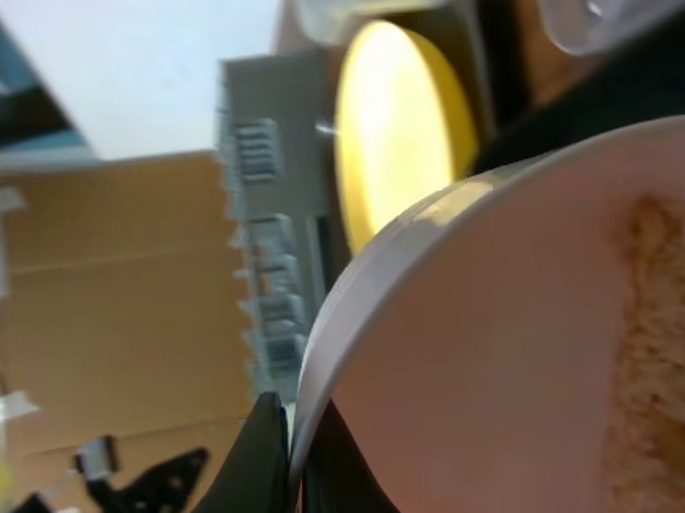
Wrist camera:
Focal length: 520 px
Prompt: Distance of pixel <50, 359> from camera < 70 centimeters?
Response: Nope

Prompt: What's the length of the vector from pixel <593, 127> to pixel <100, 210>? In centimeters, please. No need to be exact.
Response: 114 centimeters

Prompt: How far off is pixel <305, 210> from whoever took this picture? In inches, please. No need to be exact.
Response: 20 inches

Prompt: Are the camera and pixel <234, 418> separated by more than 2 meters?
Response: Nope

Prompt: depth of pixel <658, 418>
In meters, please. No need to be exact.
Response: 0.15 meters

